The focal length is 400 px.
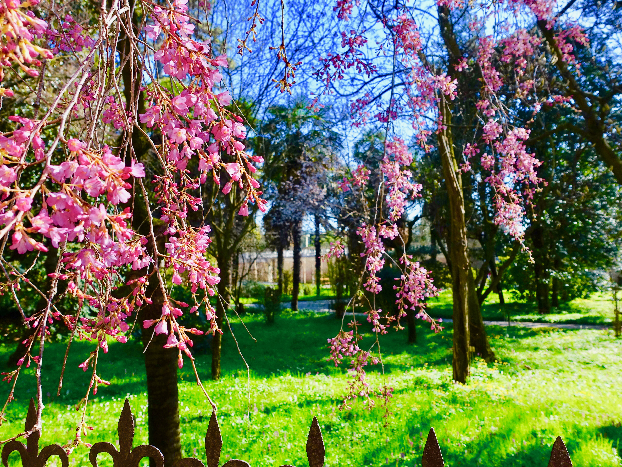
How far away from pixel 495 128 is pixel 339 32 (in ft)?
7.13

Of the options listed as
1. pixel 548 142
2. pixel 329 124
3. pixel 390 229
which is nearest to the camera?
pixel 390 229

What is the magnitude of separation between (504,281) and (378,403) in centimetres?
1130

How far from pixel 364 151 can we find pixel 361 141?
262 cm

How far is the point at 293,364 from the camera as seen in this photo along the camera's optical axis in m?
6.83

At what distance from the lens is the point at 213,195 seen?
2194 millimetres

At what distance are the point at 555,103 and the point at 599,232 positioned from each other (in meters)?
6.44

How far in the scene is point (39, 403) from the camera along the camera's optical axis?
940mm

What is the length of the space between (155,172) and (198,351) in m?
3.40

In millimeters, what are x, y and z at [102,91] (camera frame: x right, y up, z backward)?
(-524, 358, -1016)

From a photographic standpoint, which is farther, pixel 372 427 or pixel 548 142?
pixel 548 142

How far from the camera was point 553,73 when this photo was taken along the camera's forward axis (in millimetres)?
8201

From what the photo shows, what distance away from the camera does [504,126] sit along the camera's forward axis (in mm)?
5042

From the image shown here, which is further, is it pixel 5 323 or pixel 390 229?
pixel 5 323

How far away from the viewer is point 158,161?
22.6 feet

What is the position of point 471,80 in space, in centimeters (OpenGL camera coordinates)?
(331, 316, -826)

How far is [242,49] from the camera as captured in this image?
1518mm

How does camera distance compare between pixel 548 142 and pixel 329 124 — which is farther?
pixel 548 142

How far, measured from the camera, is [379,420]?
12.9 ft

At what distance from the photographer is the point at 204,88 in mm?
1009

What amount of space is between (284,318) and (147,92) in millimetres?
11339

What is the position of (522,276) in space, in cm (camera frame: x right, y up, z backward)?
(681, -139, -1285)

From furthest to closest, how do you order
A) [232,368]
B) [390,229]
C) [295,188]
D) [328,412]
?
[295,188], [232,368], [328,412], [390,229]
